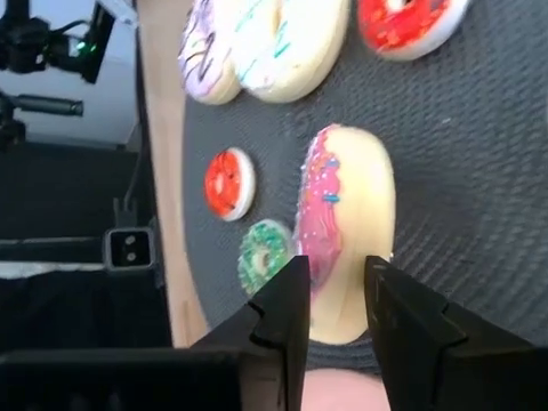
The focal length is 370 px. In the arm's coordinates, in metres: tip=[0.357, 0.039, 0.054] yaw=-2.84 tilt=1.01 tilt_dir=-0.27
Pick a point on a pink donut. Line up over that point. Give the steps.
Pink donut: at (346, 228)
Where the gripper would land: (343, 271)
Gap right in the picture ≈ 0.007 m
Gap up in the picture ≈ 0.012 m
Picture right, in the arm's axes = (cos(yaw), sin(yaw)) = (cos(-2.84), sin(-2.84)) = (-0.955, -0.297)
Picture up, in the arm's axes = (-sin(yaw), cos(yaw)) = (0.297, -0.955)
Move = gap right * picture right + gap up * picture up = 0.007 * (-0.955, -0.297) + 0.012 * (0.297, -0.955) = (-0.003, -0.014) m
Goal = tip + move = (0.357, 0.039) + (-0.003, -0.014) = (0.354, 0.025) m
Distance to move = sqrt((-0.003)^2 + (-0.014)^2) = 0.014 m
Lined up already (within 0.02 m)? 0.014 < 0.02, so yes
